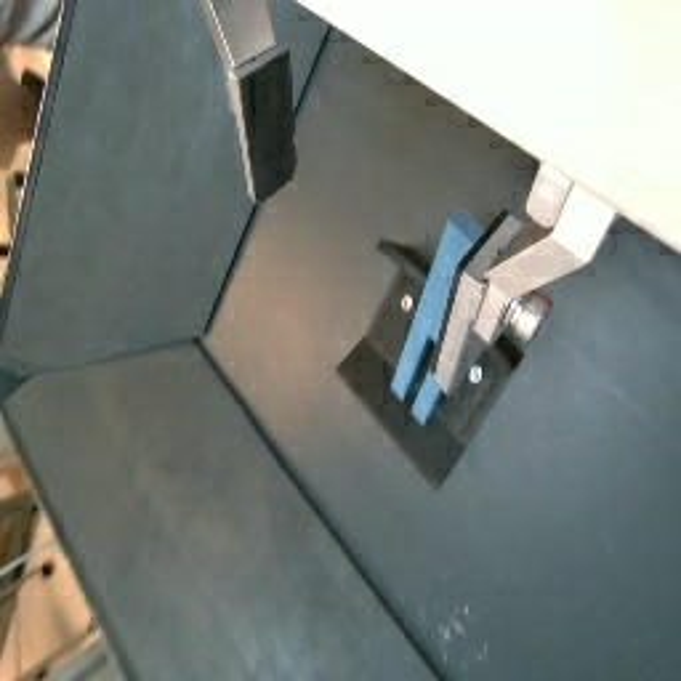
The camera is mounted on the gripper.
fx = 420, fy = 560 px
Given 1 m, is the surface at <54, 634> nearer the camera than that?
no
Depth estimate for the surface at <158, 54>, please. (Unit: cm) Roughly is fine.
It's roughly 39 cm from the lens.
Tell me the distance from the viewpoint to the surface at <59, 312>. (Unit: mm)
I'd estimate 475 mm.
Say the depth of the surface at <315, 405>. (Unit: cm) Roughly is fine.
That's 44 cm.
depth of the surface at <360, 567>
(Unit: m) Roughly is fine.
Around 0.43 m.
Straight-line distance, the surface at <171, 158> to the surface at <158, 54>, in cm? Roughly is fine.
Just about 7 cm.
